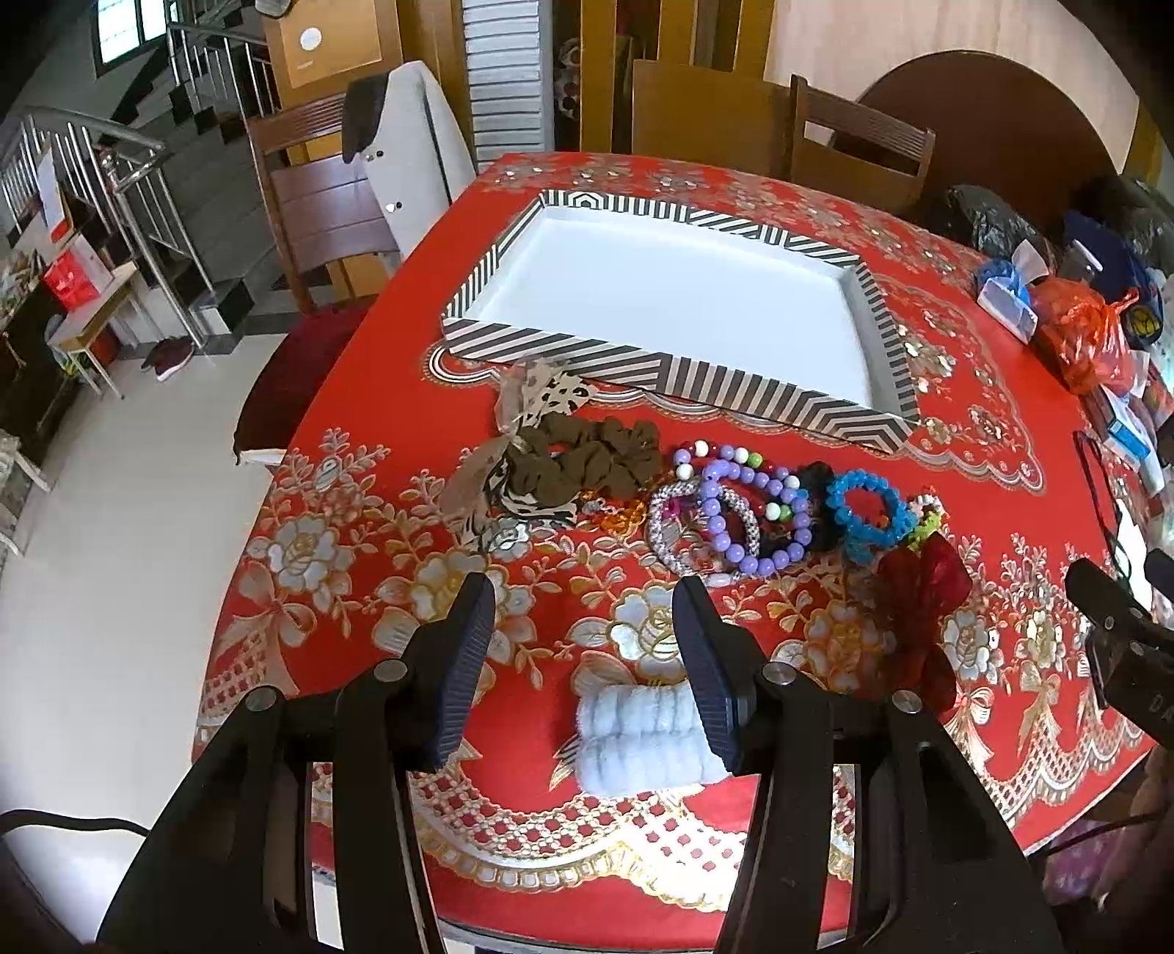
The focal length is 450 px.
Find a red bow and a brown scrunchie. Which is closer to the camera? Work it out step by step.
Red bow: at (927, 584), depth: about 19.5 cm
Brown scrunchie: at (609, 459), depth: about 23.2 cm
Compare the depths: 19.5 < 23.2
Answer: red bow
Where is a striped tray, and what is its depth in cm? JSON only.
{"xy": [637, 293], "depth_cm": 34.1}
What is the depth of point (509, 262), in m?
0.351
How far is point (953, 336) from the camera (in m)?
0.355
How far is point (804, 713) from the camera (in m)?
0.064
